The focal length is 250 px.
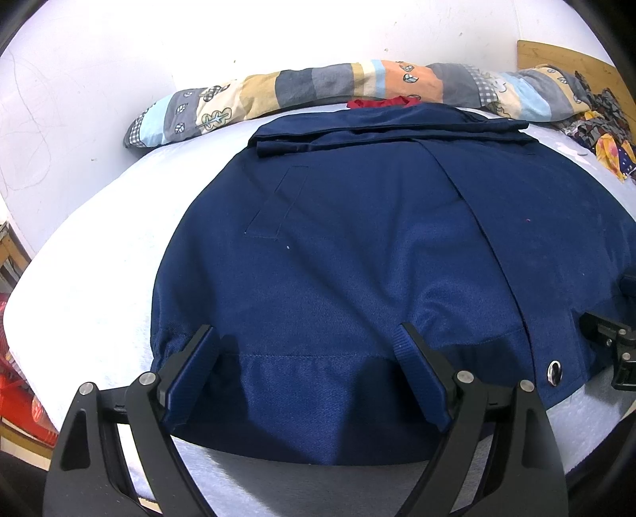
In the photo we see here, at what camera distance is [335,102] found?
0.591 metres

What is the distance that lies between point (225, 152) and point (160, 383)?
43.2cm

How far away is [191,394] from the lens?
0.235 ft

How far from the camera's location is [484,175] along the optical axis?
18.1cm

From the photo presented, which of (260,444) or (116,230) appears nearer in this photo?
(260,444)

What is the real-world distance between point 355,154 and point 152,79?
115.7 cm

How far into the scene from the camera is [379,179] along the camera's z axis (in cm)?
19.5

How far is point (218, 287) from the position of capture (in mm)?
131

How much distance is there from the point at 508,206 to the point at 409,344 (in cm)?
16.0

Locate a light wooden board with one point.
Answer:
(572, 60)

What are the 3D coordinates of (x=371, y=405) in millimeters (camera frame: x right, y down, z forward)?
(26, 58, 84)

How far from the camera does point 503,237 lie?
0.419 feet

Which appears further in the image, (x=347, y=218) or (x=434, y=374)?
(x=347, y=218)

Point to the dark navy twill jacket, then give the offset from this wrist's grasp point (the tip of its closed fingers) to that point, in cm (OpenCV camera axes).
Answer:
[358,247], offset (3.1, -4.3, 1.5)

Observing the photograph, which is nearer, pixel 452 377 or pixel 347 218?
pixel 452 377

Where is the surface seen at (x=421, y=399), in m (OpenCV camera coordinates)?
(0.040, 0.048, 0.069)

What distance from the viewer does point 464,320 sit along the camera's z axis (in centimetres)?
10.0

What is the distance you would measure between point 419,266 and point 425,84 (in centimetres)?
64.6

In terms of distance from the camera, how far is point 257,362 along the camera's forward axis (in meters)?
0.102
